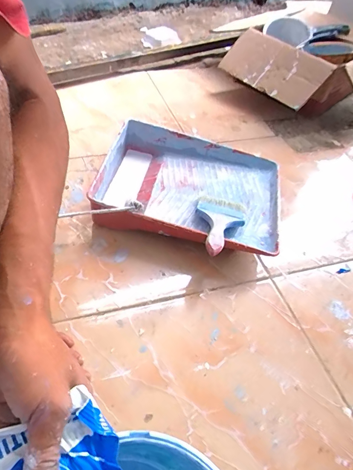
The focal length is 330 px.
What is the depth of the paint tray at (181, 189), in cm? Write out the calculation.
Endpoints: (93, 179), (279, 211)
Physical size ≈ 39.5 cm
Size in the image = √((279 − 93)² + (211 − 179)²) = 189 px
Distance from the camera = focal length × physical size ÷ size in the image = 330 × 39.5 ÷ 189 = 69.0 cm
